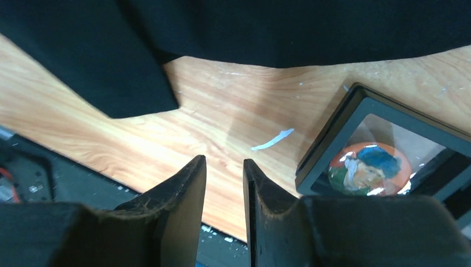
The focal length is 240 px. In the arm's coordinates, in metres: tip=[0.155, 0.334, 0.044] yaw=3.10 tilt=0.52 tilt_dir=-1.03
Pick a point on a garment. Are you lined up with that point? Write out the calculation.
Garment: pixel (103, 43)
Going straight down, the gripper lands at: (236, 141)
Error right in the image: about -0.067 m
Error up in the image: about 0.069 m
Image right, in the arm's axes = (cos(yaw), sin(yaw)) = (cos(3.10), sin(3.10)) = (-0.999, 0.042)
Image up, in the arm's axes = (-sin(yaw), cos(yaw)) = (-0.042, -0.999)
Move = error right * image right + error up * image up = -0.067 * (-0.999, 0.042) + 0.069 * (-0.042, -0.999) = (0.064, -0.072) m
Target = tip + move = (0.155, 0.334) + (0.064, -0.072) = (0.219, 0.262) m
Distance to move = sqrt(0.064^2 + (-0.072)^2) = 0.096 m
Lined up (within 0.02 m)? 0.096 >= 0.02, so no
